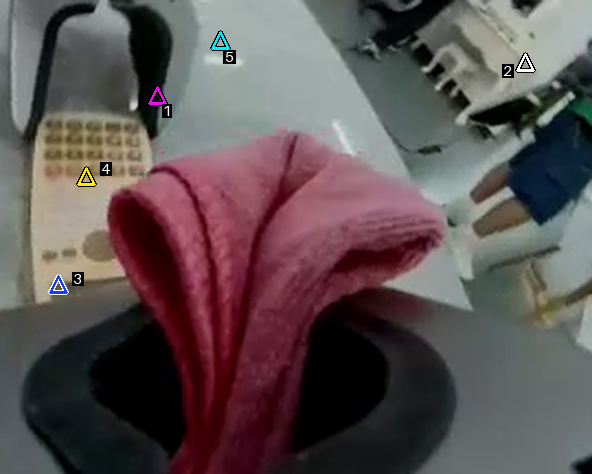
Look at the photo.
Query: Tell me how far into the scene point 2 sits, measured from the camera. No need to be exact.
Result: 211 cm
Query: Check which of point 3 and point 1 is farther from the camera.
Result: Point 1
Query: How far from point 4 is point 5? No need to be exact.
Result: 23 cm
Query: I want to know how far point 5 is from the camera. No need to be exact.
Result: 30 cm
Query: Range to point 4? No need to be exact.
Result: 17 cm
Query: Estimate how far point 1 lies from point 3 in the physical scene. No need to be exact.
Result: 13 cm
